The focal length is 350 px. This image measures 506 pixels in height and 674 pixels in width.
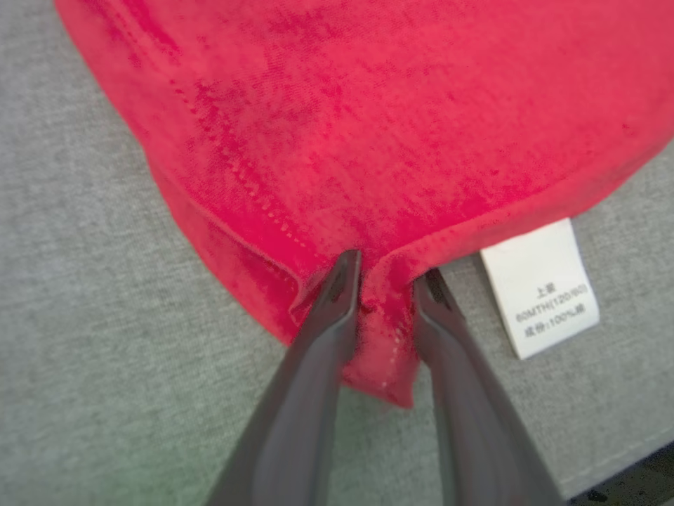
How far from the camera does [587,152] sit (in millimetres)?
89

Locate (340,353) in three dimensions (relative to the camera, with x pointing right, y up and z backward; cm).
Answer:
(0.1, -2.0, -7.0)

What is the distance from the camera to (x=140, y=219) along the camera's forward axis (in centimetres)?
8.5

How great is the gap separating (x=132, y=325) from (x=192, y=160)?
0.135 feet

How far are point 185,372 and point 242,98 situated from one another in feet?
0.22

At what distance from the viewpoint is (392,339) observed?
0.09 metres

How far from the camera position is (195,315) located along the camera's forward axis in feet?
0.28

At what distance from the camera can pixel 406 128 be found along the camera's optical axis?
8.9 cm

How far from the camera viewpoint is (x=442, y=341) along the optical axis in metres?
0.07

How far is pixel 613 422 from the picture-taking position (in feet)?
0.30

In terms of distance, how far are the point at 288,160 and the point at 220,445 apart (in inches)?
2.82

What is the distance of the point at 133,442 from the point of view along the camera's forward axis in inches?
3.29

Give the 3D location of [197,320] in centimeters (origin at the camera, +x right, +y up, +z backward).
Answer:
(-3.3, -1.6, -8.5)

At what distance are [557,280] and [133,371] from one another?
4.28 inches

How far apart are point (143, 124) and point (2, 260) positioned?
0.147 feet

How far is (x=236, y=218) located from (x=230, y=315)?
23mm

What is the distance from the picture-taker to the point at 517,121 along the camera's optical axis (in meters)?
0.09

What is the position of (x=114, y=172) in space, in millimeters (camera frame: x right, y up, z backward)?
(-53, 19, -86)
